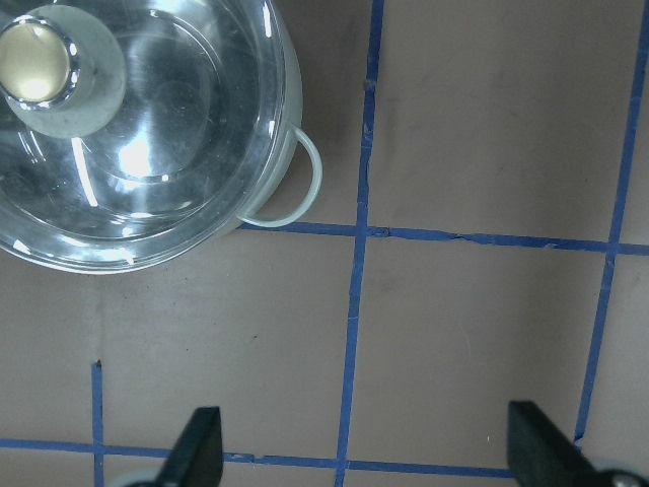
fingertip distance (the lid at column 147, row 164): 281 millimeters.
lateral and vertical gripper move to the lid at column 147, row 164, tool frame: Left 152 millimeters and up 100 millimeters.
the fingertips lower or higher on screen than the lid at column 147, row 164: Lower.
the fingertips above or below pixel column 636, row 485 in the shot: Above.
